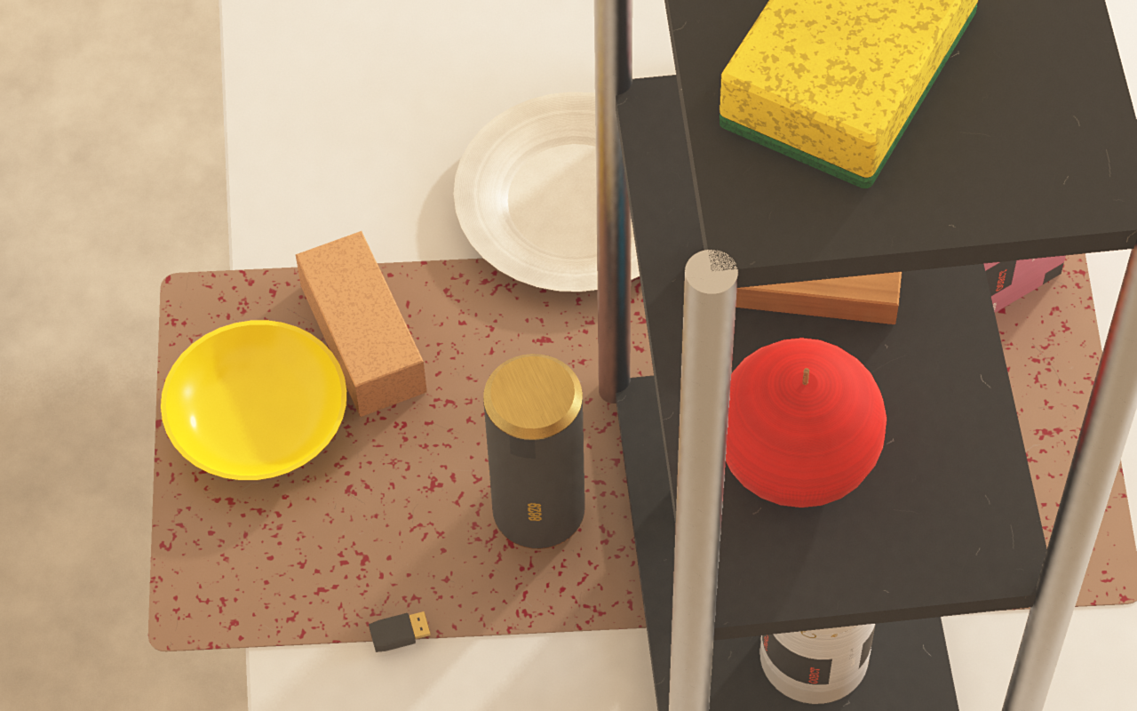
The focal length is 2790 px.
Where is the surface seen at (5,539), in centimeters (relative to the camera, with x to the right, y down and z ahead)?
(-46.5, 15.1, 230.5)

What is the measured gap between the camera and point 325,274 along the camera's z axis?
1650mm

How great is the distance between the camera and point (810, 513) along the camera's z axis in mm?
1261

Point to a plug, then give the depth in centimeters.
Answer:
(398,631), 155.7 centimeters

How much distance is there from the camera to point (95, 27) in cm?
258.3

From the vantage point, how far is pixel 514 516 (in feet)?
5.122

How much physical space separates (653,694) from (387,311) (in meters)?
0.277

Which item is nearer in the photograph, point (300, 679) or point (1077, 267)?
point (300, 679)

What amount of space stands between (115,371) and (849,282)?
120.3 centimetres

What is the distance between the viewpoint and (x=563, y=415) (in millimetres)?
1483

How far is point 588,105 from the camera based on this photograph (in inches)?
68.50

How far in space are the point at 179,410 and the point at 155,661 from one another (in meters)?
0.661

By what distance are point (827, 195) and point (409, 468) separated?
65.8 cm

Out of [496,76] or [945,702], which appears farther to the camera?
[496,76]

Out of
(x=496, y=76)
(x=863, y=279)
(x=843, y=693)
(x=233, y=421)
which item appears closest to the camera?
(x=863, y=279)

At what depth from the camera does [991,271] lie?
5.320 feet

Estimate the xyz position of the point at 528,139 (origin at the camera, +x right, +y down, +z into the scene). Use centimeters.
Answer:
(-2.5, -13.4, 173.2)

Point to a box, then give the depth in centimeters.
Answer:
(361, 323), 163.1 centimeters

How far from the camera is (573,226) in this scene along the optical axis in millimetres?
1703
